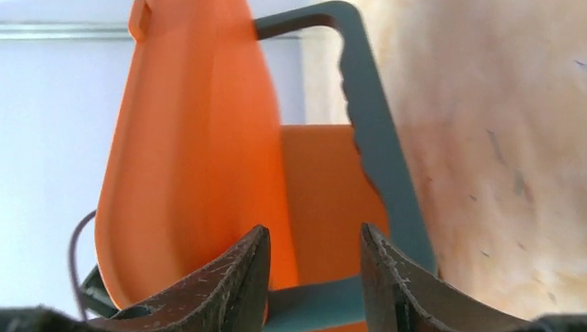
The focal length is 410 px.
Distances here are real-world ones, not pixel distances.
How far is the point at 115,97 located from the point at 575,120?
940mm

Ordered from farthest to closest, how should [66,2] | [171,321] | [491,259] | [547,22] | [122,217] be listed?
1. [66,2]
2. [491,259]
3. [547,22]
4. [122,217]
5. [171,321]

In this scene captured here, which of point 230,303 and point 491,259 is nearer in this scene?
point 230,303

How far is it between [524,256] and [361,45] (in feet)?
0.514

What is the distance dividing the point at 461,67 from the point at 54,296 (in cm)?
93.1

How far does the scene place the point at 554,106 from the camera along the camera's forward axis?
0.177 m

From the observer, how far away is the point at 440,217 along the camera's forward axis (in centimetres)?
29.7

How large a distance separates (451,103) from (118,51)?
0.858 m

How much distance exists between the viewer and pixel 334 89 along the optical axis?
0.707 meters

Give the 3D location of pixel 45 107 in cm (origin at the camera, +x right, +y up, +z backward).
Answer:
(-52.7, 12.5, -91.7)

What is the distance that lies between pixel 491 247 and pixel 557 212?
0.061 m

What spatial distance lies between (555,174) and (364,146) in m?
0.094

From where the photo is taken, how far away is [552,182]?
17.8 centimetres

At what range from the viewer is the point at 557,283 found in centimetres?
17.7

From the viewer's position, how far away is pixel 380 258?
0.343ft

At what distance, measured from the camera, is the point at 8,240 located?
88.1 cm

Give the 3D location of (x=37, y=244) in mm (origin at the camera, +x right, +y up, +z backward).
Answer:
(-531, -163, -891)

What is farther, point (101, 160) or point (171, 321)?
point (101, 160)

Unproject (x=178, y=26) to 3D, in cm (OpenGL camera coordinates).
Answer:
(-5.1, 6.3, -19.0)

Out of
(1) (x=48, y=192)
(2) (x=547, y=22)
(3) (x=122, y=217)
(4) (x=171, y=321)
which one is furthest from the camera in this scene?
(1) (x=48, y=192)

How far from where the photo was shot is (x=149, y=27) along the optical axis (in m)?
0.191

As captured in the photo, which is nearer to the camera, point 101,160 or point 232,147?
point 232,147

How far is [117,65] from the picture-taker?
0.945m
